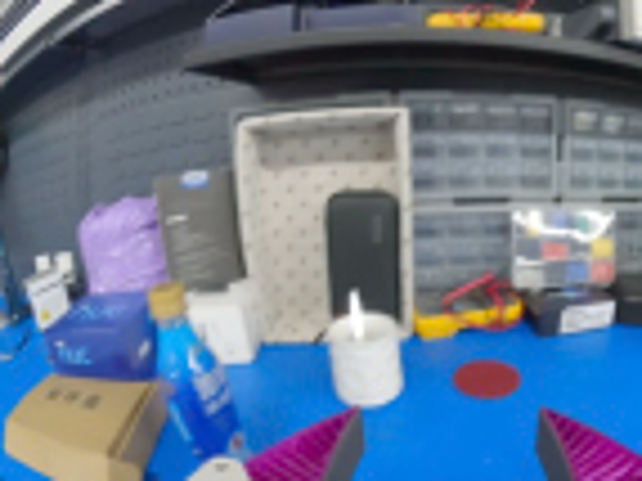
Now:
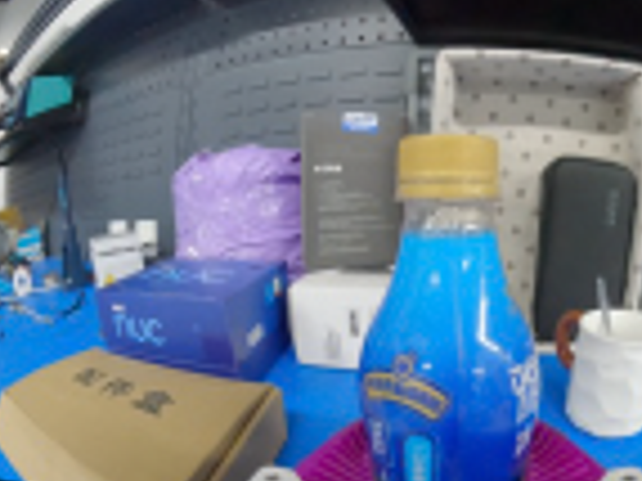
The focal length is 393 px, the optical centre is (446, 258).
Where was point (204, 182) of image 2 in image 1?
[99, 234]
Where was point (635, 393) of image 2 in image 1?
[366, 377]
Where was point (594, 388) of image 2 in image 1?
[340, 373]
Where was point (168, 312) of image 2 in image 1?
[90, 342]
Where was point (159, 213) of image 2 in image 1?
[71, 246]
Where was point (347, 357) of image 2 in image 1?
hidden
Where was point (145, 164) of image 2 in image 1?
[57, 204]
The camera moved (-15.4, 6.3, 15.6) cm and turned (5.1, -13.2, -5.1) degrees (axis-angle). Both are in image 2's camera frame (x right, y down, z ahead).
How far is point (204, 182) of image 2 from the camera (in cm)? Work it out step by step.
Match in image 1: (99, 234)
Lens distortion: too large to triangulate
Estimated depth ≈ 46.3 cm
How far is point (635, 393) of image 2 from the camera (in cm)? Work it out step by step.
Match in image 1: (366, 377)
Lens distortion: too large to triangulate
Estimated depth ≈ 27.1 cm
